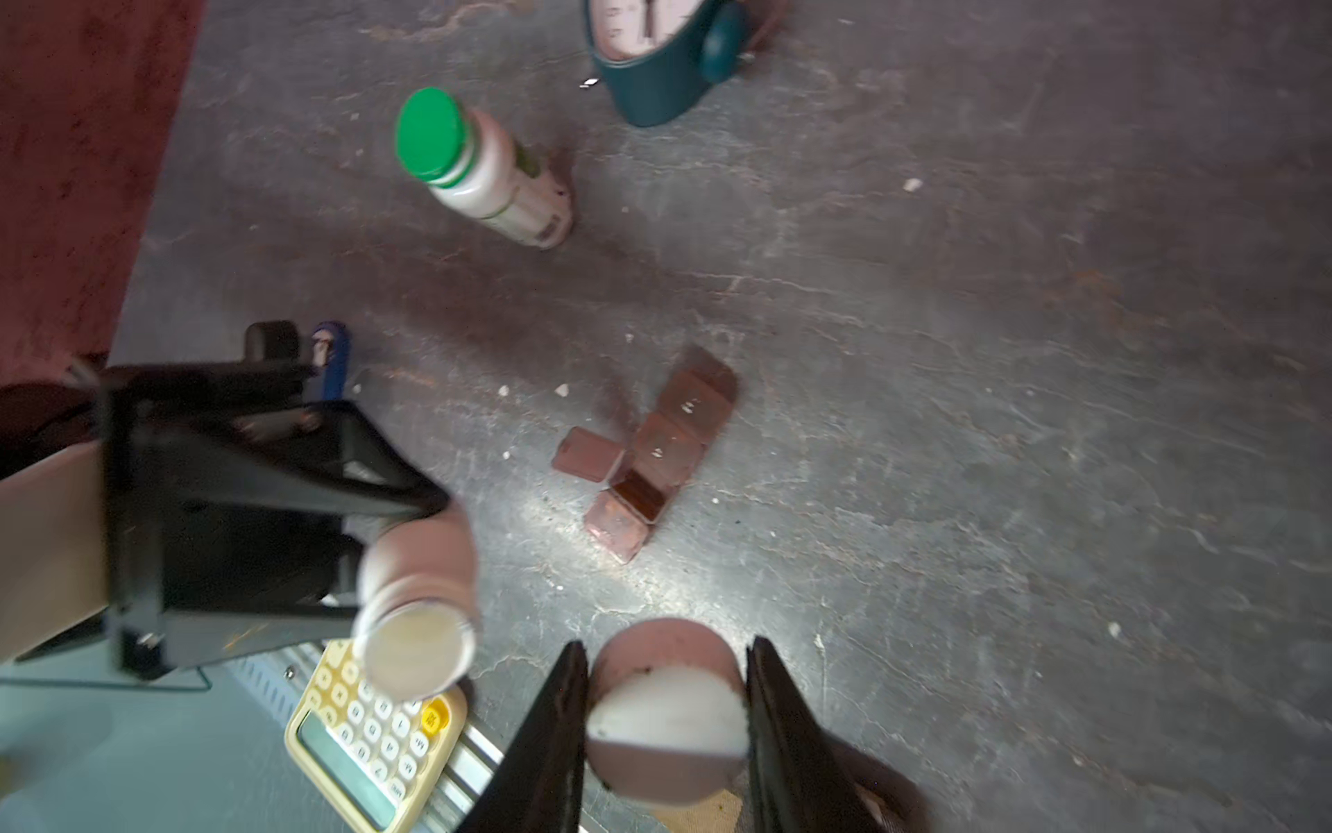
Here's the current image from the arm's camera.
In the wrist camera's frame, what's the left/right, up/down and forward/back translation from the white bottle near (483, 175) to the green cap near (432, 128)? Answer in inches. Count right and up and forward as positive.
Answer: [-0.7, +0.5, -0.6]
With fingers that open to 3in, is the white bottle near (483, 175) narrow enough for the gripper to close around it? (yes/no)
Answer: yes
